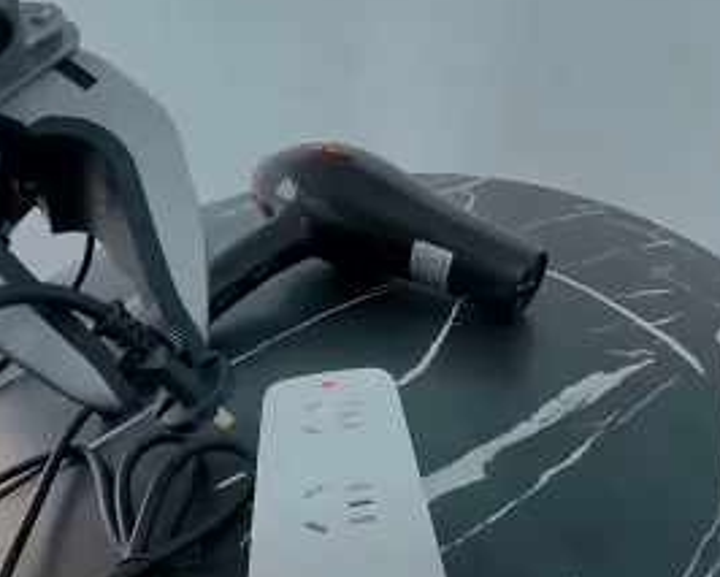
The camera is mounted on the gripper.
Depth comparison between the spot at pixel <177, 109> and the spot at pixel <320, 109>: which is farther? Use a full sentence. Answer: Depth comparison of the spot at pixel <177, 109> and the spot at pixel <320, 109>: the farther is the spot at pixel <177, 109>.
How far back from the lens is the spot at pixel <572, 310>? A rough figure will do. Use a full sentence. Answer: Measured from the camera, the spot at pixel <572, 310> is 26 cm away.
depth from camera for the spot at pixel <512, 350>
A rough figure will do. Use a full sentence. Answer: As far as I can tell, the spot at pixel <512, 350> is 22 cm from the camera.
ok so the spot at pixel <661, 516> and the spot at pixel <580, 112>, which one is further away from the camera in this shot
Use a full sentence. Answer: From the camera's viewpoint, the farther of the spot at pixel <661, 516> and the spot at pixel <580, 112> is the spot at pixel <580, 112>.
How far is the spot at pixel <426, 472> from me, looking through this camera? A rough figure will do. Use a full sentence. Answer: The distance between the lens and the spot at pixel <426, 472> is 15 cm.
